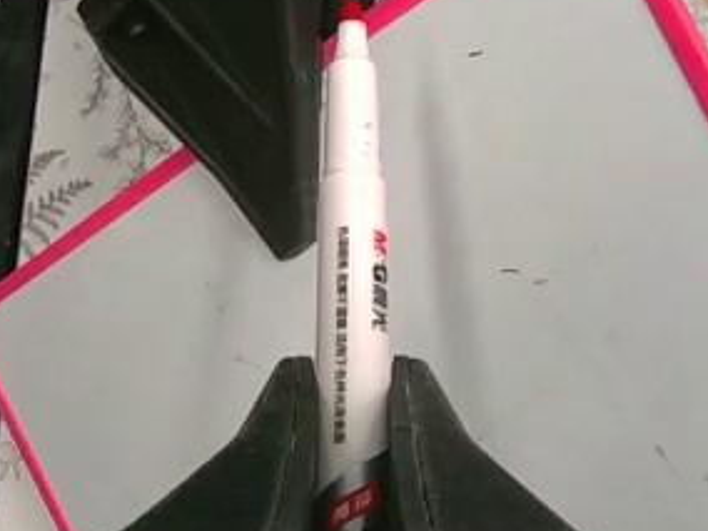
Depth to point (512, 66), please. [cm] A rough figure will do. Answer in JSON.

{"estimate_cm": 22}

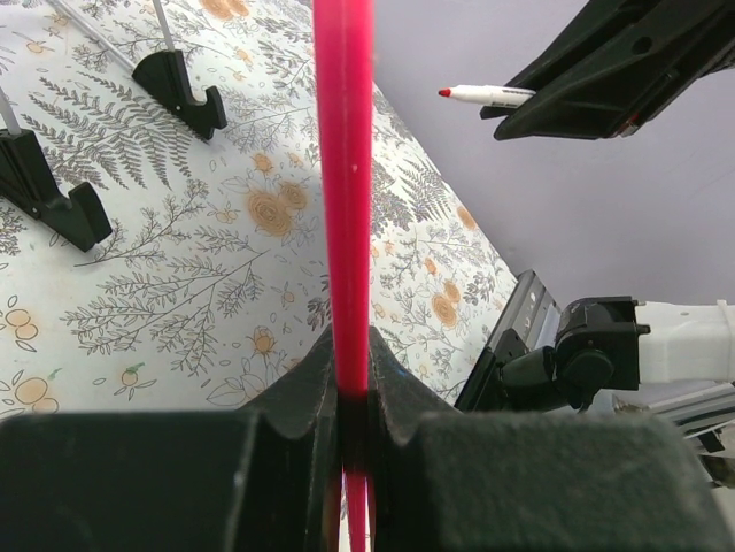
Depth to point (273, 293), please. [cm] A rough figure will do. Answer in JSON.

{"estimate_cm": 33}

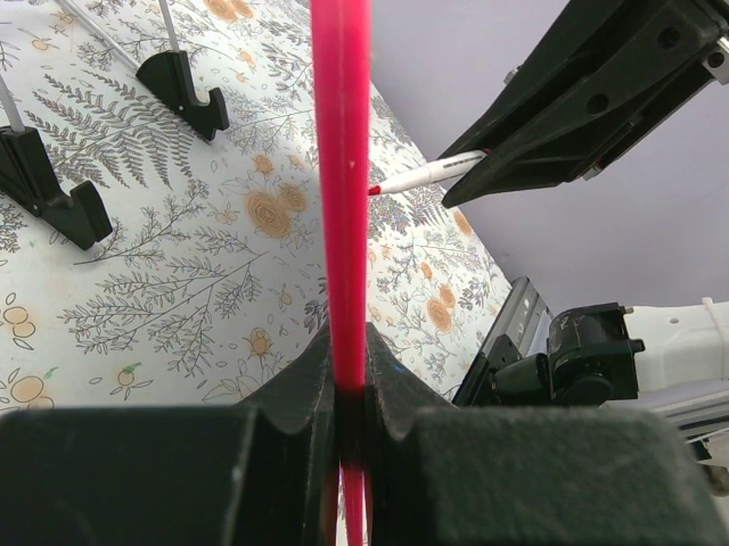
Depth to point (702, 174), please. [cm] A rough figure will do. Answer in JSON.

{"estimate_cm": 56}

